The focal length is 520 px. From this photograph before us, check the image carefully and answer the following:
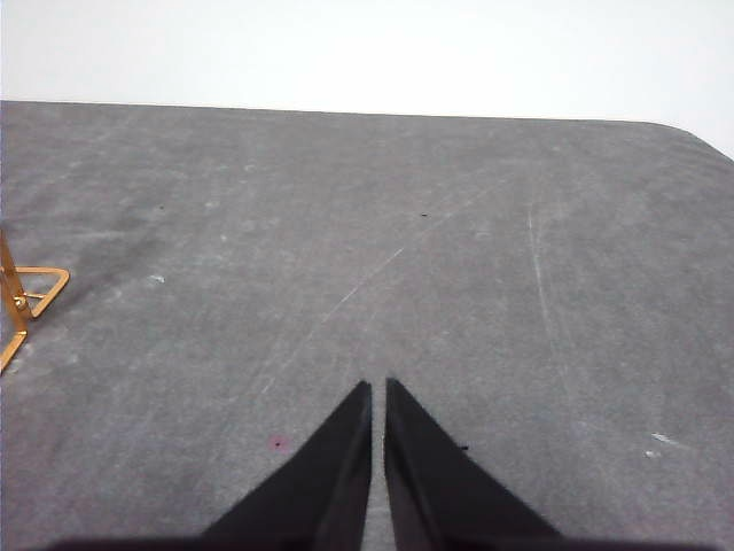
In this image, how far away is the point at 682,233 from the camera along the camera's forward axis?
1.465 feet

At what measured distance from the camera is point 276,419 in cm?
26.2

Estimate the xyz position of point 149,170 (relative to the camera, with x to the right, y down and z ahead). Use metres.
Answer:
(-0.220, -0.100, 0.504)

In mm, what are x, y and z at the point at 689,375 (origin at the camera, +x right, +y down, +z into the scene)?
(182, 59, 302)

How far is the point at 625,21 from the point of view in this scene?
63.5cm

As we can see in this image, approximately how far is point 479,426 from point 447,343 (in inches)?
2.46

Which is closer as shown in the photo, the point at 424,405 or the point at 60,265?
the point at 424,405

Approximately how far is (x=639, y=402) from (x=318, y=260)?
228 millimetres

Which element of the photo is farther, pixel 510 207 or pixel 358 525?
pixel 510 207

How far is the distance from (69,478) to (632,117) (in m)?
0.737

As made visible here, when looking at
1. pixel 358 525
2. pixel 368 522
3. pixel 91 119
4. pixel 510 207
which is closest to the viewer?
pixel 358 525

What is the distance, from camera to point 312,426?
0.852 ft

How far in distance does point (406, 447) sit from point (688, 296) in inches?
13.88

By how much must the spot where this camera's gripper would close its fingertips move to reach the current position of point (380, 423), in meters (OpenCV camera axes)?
(0.001, 0.046, 0.140)

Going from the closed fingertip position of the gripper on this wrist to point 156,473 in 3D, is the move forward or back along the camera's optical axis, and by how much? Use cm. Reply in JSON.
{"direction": "forward", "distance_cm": 11.1}

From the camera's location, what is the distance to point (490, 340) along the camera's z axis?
320 mm

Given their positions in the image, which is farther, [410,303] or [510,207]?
[510,207]

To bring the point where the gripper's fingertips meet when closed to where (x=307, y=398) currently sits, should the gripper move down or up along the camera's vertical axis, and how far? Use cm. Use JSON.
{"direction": "down", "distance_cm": 3.7}

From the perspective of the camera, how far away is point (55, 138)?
0.562m

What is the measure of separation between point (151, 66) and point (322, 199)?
13.78 inches

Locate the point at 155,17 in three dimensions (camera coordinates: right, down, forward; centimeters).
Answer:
(-26.3, -30.6, 62.0)

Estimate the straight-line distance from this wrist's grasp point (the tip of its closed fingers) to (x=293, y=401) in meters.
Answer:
0.160

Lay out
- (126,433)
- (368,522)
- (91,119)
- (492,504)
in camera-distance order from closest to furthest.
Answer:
(492,504), (368,522), (126,433), (91,119)

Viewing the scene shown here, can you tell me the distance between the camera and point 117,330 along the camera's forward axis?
0.313 meters

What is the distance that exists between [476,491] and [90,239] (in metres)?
0.399

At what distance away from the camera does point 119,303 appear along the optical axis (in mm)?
333

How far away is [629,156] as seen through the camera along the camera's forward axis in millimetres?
600
